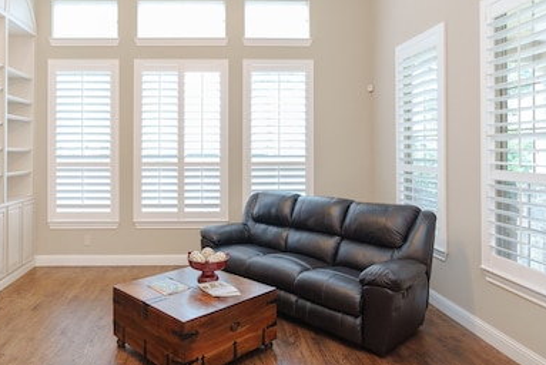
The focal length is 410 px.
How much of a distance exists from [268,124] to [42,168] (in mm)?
2851

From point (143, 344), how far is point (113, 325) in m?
0.55

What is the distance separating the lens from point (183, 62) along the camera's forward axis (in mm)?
4813

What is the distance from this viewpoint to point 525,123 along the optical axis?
299cm

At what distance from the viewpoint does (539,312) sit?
301cm

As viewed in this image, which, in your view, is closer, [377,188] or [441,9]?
[441,9]

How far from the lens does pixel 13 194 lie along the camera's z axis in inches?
173

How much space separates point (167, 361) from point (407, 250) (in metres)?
2.06

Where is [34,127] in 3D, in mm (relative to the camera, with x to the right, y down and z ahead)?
(-2903, -660, 4555)

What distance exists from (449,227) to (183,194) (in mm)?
2853

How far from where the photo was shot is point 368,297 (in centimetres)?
310

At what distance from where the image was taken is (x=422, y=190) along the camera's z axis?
4.31 m

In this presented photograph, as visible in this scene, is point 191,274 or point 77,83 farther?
point 77,83

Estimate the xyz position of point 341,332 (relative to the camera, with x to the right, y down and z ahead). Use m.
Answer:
(0.47, 1.09, 3.25)

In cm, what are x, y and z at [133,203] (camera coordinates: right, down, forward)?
(-174, 25, 490)

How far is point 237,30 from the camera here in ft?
16.2

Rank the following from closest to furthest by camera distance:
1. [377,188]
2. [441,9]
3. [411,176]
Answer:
[441,9]
[411,176]
[377,188]

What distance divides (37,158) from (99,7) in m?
2.04

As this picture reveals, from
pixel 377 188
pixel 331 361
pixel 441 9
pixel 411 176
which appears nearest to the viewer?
pixel 331 361

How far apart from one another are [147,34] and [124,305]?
336cm

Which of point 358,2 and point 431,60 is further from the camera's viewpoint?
point 358,2

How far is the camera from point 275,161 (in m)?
5.16

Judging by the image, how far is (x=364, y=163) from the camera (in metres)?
5.42
